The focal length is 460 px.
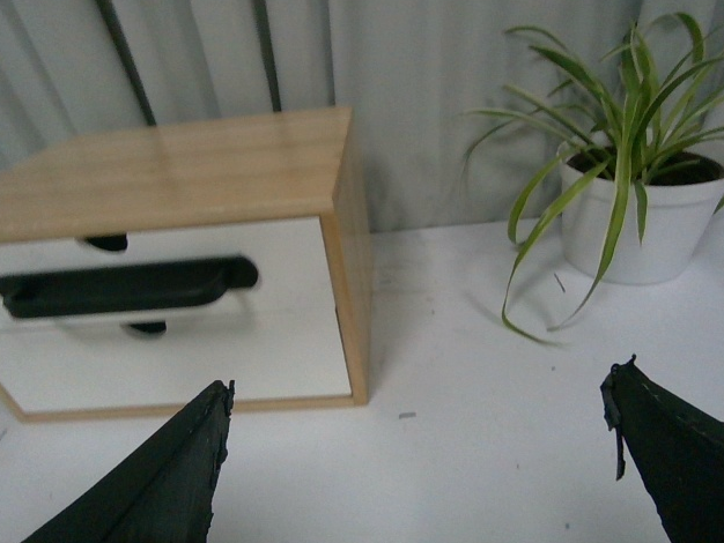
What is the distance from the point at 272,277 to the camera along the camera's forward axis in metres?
0.342

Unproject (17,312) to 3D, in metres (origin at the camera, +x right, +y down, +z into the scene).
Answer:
(-0.253, 0.030, 0.335)

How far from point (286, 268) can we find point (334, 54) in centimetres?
31.8

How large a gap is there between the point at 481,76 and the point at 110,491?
59.3 cm

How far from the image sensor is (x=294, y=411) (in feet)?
1.418

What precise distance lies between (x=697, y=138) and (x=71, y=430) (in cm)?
67.0

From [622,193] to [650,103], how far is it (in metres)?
0.106

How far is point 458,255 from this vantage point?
62.8cm

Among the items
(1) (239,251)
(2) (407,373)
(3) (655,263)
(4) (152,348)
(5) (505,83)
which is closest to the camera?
(1) (239,251)

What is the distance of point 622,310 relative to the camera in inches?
19.67

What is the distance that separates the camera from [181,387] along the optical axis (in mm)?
417

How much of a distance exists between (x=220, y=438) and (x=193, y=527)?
17 mm

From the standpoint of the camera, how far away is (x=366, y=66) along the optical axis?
547 mm

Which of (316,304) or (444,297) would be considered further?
(444,297)

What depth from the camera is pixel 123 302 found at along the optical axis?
325 millimetres

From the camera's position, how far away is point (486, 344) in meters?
0.480

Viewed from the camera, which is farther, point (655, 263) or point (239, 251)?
point (655, 263)

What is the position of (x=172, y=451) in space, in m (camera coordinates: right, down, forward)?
(-0.032, 0.030, 0.076)

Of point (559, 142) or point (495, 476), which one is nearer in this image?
point (495, 476)

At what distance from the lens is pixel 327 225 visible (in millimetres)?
316

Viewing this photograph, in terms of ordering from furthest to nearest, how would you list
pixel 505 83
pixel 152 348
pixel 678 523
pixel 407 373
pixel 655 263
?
pixel 505 83, pixel 655 263, pixel 407 373, pixel 152 348, pixel 678 523

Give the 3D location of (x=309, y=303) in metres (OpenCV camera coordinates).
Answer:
(-0.040, 0.025, 0.354)

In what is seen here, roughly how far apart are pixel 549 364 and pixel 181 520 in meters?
0.430
